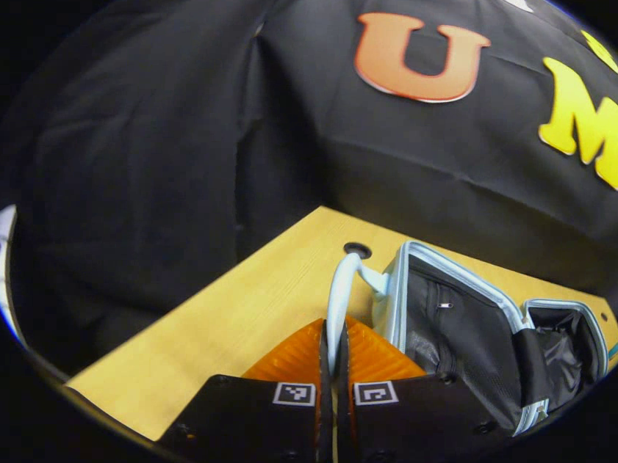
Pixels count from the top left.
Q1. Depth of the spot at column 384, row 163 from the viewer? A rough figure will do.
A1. 46cm.

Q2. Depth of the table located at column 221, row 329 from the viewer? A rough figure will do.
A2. 20cm.

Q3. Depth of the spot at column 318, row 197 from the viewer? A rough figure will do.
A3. 56cm.

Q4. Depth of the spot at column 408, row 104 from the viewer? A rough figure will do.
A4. 38cm.

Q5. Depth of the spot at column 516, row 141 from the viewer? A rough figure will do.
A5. 30cm.

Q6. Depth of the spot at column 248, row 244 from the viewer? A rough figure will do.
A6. 63cm.

